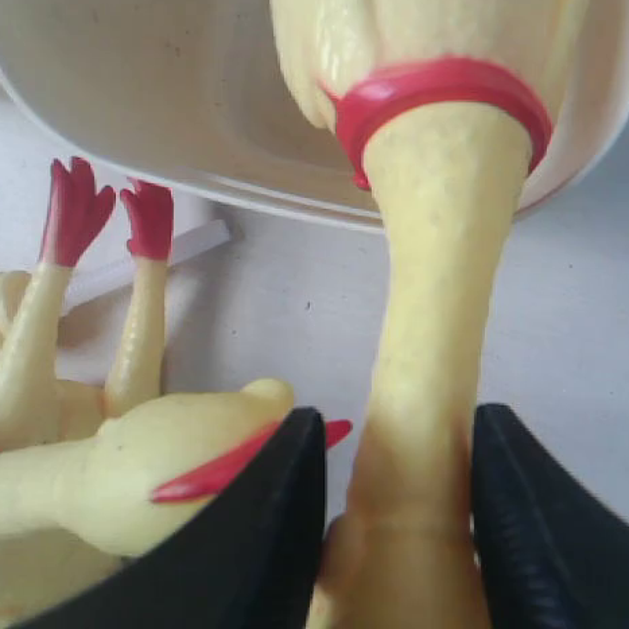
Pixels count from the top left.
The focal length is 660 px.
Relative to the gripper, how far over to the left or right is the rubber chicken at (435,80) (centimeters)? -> right 0.7 cm
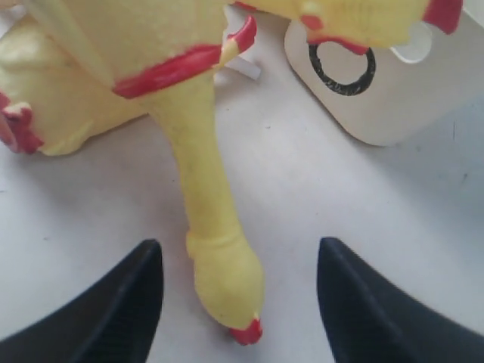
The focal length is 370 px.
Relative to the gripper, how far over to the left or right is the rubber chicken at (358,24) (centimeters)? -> right 5.9 cm
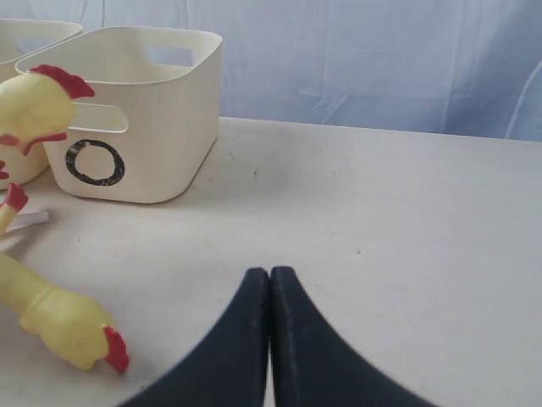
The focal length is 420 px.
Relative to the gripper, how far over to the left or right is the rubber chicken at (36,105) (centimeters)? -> left 16.5 cm
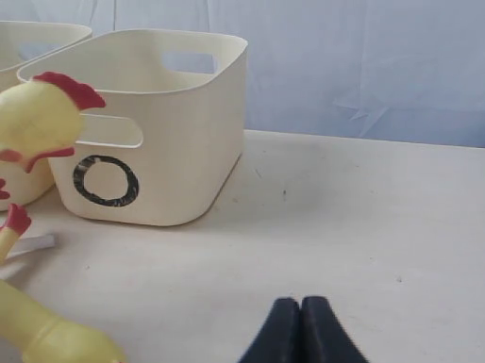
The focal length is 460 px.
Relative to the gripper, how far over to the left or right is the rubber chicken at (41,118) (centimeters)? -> left 16.5 cm
